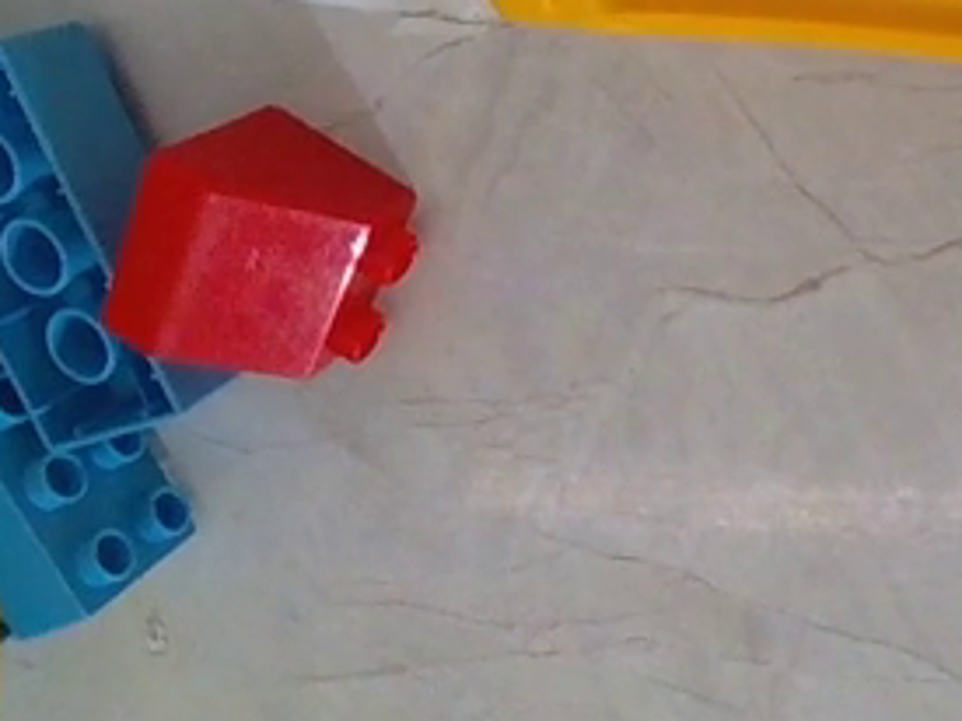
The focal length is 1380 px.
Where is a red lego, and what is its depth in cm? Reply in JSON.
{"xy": [264, 243], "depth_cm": 20.2}
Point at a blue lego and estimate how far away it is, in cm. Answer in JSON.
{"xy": [61, 530], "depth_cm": 23.7}
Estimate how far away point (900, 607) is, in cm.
22.2
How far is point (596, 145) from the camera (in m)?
0.207
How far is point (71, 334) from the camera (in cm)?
22.7
